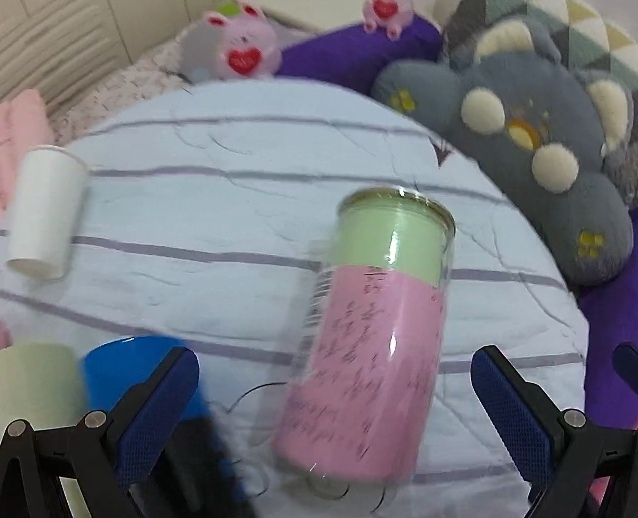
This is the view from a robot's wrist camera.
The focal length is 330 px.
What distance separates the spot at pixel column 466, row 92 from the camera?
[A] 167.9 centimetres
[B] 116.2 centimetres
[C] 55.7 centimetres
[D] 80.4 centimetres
C
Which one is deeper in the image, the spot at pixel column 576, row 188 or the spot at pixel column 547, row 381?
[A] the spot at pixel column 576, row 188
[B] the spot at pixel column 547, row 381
A
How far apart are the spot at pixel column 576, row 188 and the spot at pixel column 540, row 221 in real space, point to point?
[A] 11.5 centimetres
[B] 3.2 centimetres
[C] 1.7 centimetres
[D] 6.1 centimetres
A
